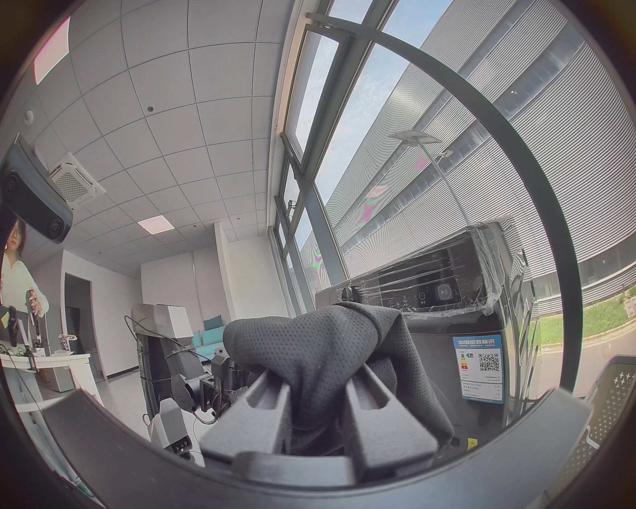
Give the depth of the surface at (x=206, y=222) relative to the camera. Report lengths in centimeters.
353.2
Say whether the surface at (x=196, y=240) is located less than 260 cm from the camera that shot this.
no
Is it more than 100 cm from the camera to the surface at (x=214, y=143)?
yes
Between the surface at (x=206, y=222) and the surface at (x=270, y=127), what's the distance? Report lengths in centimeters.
266.9
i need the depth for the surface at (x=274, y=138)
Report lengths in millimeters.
2106
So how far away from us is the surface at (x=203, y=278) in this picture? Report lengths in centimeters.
423.1
